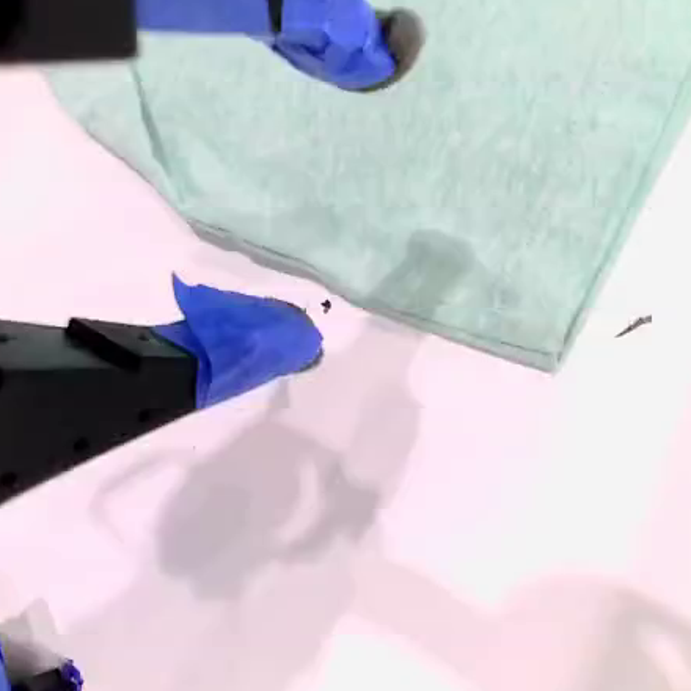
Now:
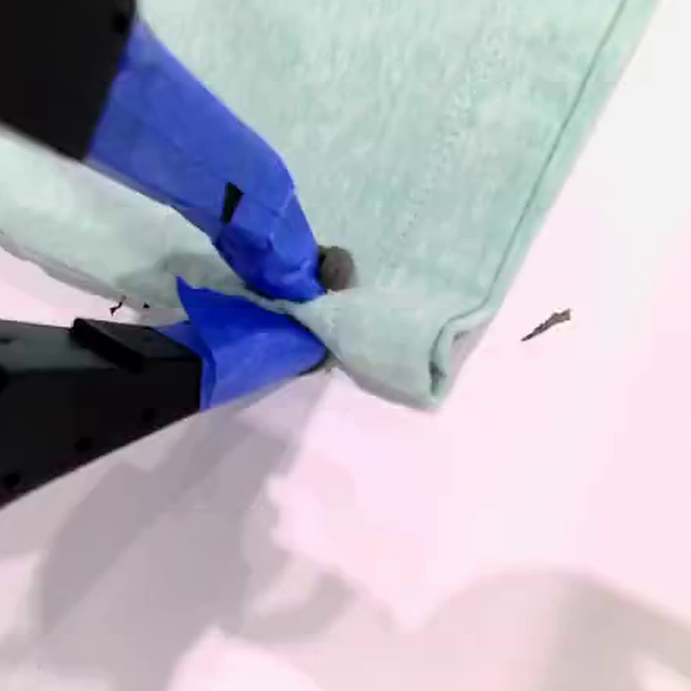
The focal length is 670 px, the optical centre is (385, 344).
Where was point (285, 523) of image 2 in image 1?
[419, 461]
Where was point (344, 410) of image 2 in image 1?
[463, 374]
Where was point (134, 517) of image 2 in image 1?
[303, 455]
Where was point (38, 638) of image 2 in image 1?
[240, 540]
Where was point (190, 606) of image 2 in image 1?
[351, 521]
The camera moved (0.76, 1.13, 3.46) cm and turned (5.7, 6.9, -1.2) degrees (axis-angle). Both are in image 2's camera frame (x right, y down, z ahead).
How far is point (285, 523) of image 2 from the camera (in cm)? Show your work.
Match in image 1: (419, 461)
Lens distortion: too large to triangulate
Estimated depth ~ 13.9 cm
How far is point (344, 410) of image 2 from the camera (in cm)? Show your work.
Match in image 1: (463, 374)
Lens distortion: small
With the camera's turn undone = (463, 374) rotated by (-5.7, -6.9, 1.2) degrees = (381, 442)
Shift in x = 381 - 344 = 37 px
Pixels from centre = 381 - 385 = -4 px
Depth = (focal length * move right - pixels from centre * move ahead) / shift = (670 * 0.76 - (-4) * 3.46) / 37 = (509.2 - (-13.84)) / 37 = 523.04 / 37 = 14.1 cm
